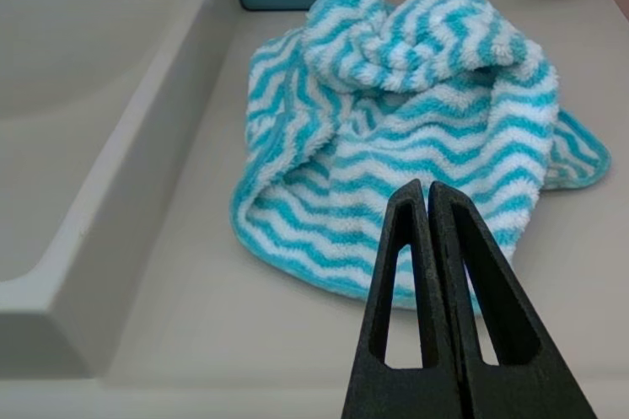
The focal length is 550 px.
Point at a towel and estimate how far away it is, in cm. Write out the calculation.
Pixel: (406, 118)
Endpoints: (263, 260), (520, 32)
Apparent span = √((520 - 263)² + (260 - 32)²) = 344 px
Actual span ≈ 19.1 cm
Distance from the camera = focal length · actual span / apparent span = 550 · 19.1 / 344 = 30.5 cm
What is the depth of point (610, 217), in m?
0.326
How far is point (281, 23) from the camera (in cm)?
47.6
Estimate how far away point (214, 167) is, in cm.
36.5
